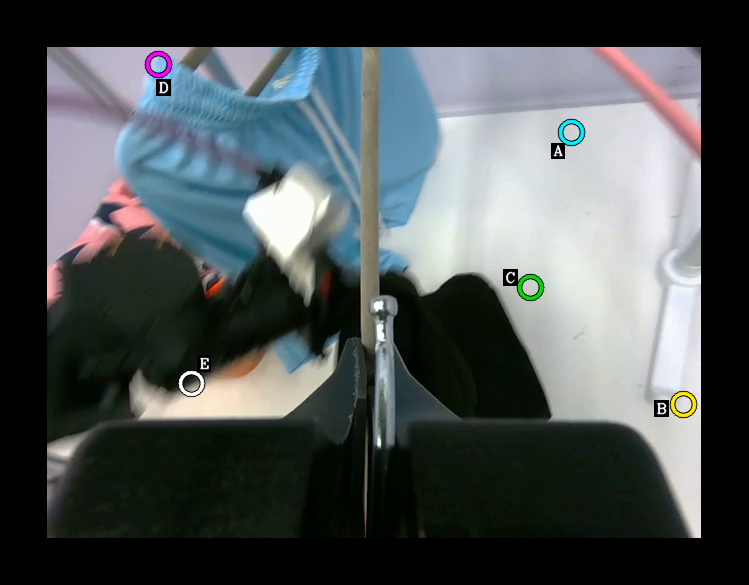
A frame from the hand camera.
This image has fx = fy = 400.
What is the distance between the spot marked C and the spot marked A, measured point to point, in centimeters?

29.1

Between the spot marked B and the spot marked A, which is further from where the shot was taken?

spot marked A

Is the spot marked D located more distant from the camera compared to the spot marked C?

Nope

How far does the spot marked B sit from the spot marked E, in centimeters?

54.4

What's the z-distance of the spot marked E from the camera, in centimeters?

26.2

